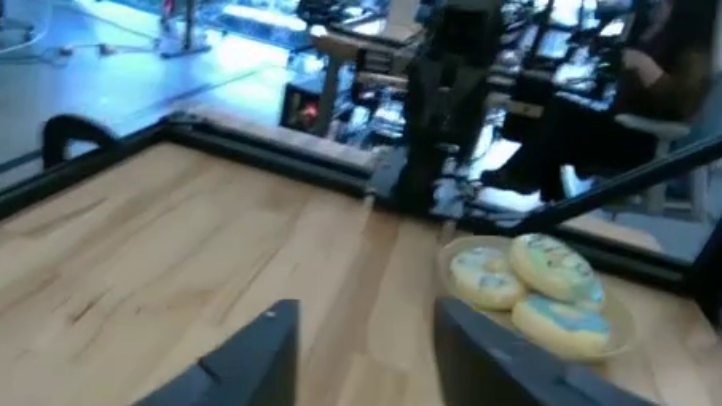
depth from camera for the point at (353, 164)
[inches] Maybe 29.8in.
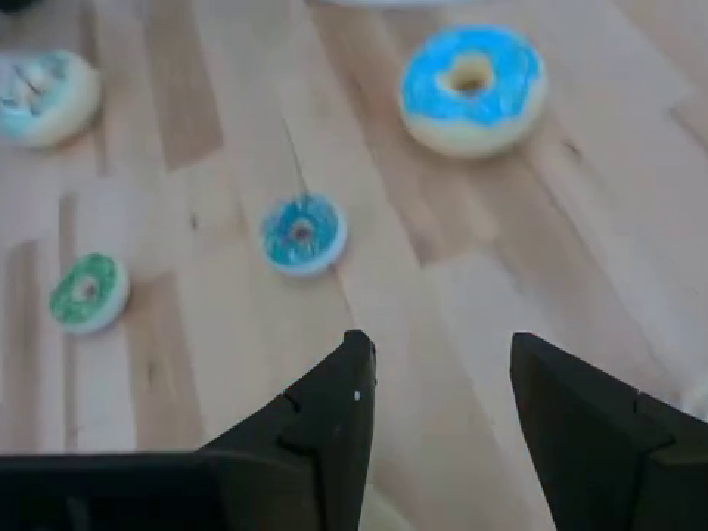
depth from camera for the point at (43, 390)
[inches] Maybe 11.7in.
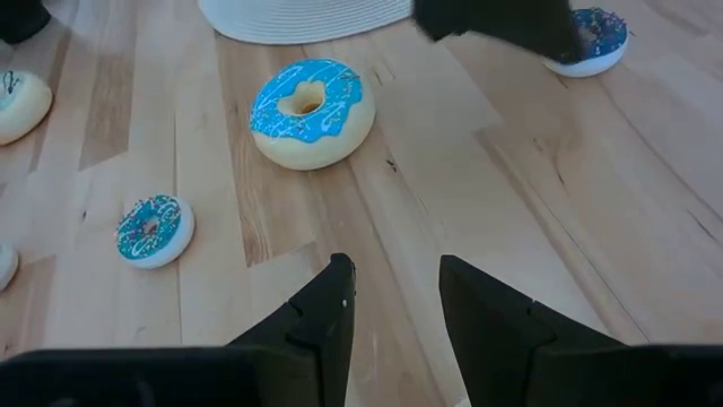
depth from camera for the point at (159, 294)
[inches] Maybe 8.6in.
